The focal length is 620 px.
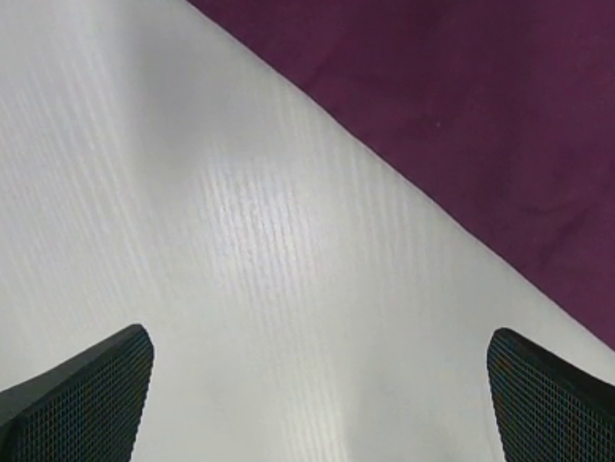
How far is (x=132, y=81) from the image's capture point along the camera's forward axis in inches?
8.71

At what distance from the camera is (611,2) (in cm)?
21.7

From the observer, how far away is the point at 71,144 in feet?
0.751

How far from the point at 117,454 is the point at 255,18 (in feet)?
0.489

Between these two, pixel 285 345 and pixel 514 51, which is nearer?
pixel 514 51

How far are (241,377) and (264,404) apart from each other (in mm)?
18

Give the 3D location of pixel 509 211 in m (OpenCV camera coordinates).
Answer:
(0.081, -0.008, 0.244)

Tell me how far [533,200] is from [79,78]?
17.6 centimetres

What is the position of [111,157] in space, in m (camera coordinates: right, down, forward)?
(-0.072, -0.027, 0.231)

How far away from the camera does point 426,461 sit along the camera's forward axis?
0.961ft

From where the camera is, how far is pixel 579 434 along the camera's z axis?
96 millimetres

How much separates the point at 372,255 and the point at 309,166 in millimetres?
45

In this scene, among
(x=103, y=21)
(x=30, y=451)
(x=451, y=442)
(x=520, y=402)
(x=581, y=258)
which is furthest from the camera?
(x=451, y=442)

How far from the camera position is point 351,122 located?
8.97 inches

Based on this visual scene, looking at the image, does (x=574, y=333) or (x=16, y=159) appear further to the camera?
(x=574, y=333)

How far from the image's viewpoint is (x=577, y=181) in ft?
0.791

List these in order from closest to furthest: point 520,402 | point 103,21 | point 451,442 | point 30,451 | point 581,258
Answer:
1. point 30,451
2. point 520,402
3. point 103,21
4. point 581,258
5. point 451,442

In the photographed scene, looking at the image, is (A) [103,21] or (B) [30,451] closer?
(B) [30,451]

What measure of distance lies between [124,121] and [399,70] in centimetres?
10.1

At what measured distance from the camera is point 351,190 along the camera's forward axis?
0.240 m

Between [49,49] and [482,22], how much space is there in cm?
15.1

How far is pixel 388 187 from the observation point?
0.240m

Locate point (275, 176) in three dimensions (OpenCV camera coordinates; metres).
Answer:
(-0.012, -0.021, 0.236)
